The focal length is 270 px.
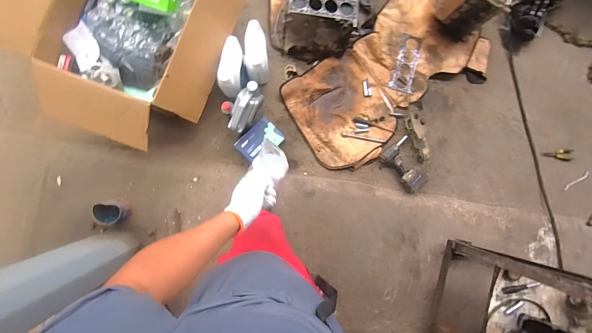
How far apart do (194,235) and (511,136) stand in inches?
71.04

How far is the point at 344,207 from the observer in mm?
1457

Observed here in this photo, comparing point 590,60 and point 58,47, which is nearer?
point 58,47

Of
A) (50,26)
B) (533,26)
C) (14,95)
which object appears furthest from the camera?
(533,26)

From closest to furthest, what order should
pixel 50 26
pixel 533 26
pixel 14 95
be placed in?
pixel 50 26, pixel 14 95, pixel 533 26

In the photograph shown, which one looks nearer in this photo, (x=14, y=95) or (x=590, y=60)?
(x=14, y=95)

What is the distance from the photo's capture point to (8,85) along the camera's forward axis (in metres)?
1.354

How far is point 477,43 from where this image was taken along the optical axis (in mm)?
1593

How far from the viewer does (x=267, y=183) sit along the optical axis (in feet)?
2.023

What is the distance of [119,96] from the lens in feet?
3.573

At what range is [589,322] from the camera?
1.004 m

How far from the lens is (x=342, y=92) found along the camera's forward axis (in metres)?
1.511

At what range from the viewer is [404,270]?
1456 millimetres

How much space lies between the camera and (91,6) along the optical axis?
45.86 inches

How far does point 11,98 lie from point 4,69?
0.451ft

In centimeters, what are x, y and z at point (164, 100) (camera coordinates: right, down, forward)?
(-55.4, -28.0, 115.2)

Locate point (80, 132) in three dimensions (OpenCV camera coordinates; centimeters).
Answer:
(-107.5, -16.8, 136.2)

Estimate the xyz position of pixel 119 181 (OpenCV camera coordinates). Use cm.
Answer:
(-88.9, 7.7, 137.3)

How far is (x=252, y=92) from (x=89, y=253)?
3.136ft

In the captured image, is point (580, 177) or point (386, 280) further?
point (580, 177)

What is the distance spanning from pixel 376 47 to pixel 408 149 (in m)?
0.581

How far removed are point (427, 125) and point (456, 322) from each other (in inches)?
42.22

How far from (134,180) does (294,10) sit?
1134 millimetres
